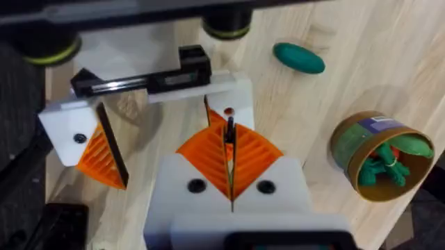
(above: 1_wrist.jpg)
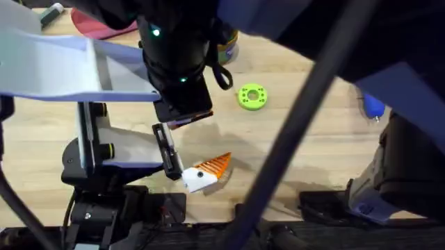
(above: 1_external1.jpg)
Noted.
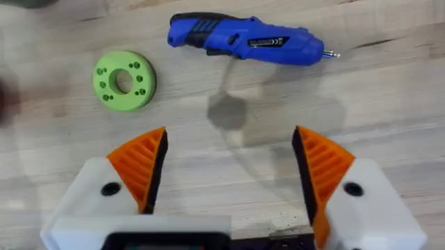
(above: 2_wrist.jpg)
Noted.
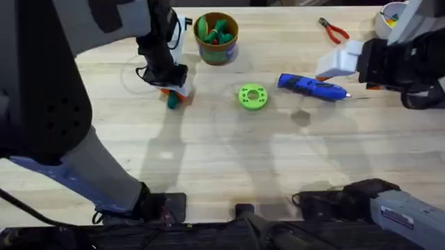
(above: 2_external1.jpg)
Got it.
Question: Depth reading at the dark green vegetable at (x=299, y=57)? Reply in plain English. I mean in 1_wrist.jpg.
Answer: The distance between the camera and the dark green vegetable at (x=299, y=57) comes out to 38.1 cm.

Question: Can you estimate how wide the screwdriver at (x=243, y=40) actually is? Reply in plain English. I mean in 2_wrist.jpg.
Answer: Edge to edge, the screwdriver at (x=243, y=40) spans 5.2 cm.

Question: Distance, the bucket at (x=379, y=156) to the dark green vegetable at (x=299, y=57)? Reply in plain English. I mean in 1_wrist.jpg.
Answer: The bucket at (x=379, y=156) and the dark green vegetable at (x=299, y=57) sit about 23.2 cm from each other.

